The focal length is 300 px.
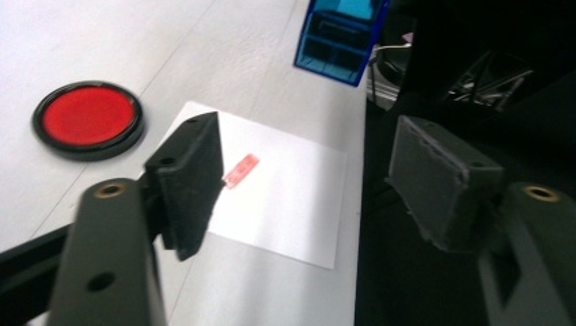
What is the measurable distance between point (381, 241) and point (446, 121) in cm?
18.7

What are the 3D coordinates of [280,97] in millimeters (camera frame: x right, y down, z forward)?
(-7, -64, 285)

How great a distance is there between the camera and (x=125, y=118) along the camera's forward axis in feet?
0.71

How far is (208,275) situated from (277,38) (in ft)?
0.88

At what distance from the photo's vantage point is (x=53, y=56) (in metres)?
0.25

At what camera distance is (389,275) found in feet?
0.69

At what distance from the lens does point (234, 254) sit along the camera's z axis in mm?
193

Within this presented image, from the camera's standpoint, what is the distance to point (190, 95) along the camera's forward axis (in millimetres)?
260

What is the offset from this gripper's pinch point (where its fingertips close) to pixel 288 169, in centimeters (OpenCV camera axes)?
(-0.4, 0.9, 13.3)

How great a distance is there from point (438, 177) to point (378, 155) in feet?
0.65

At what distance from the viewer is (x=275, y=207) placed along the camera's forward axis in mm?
218

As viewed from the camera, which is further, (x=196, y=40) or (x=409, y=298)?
(x=196, y=40)

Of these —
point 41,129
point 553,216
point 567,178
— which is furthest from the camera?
point 567,178

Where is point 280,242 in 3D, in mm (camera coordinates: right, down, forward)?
(-5, 55, 204)

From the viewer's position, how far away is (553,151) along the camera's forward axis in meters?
0.27

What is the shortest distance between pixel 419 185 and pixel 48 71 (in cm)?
29.0

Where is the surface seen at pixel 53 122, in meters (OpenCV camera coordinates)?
(-0.161, -0.028, 0.201)

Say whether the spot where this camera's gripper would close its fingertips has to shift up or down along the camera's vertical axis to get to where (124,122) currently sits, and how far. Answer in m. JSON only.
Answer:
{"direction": "up", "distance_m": 0.025}

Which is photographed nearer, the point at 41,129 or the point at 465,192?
the point at 465,192

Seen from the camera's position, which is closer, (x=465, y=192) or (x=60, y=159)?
(x=465, y=192)

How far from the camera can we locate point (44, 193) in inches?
7.32

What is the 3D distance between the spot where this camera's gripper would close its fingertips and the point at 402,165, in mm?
37

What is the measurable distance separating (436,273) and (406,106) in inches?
7.06

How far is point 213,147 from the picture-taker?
0.11 m

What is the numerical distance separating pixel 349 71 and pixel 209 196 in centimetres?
7.8

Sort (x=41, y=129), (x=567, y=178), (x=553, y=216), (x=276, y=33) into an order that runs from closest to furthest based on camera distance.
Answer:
1. (x=553, y=216)
2. (x=41, y=129)
3. (x=567, y=178)
4. (x=276, y=33)

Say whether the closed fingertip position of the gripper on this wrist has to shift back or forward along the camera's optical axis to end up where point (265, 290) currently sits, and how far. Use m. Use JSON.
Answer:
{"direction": "forward", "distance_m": 0.077}
